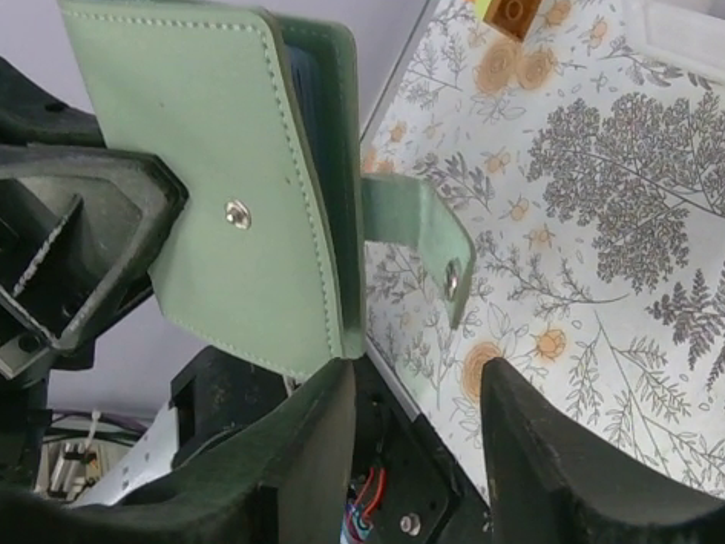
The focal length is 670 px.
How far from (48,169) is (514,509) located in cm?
16.5

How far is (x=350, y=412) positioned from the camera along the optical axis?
138 mm

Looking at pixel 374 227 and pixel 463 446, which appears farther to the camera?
pixel 463 446

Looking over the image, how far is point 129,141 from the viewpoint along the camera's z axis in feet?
0.612

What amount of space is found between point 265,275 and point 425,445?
28.5 cm

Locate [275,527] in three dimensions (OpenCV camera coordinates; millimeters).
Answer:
(-10, 29, 75)

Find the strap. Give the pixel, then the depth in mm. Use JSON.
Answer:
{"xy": [420, 230], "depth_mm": 179}

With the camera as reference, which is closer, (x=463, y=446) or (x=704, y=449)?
(x=704, y=449)

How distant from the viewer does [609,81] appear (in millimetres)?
379

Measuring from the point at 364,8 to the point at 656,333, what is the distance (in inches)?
18.10

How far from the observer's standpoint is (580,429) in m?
0.096

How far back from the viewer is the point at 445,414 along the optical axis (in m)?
0.433

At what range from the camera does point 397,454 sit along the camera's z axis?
448mm

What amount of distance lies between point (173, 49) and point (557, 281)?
0.918 ft

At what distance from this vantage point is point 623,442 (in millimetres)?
318

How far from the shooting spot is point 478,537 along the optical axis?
38.2 cm

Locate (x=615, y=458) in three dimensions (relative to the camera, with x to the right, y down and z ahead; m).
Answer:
(0.033, 0.025, 0.084)

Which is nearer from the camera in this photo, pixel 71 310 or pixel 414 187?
pixel 414 187
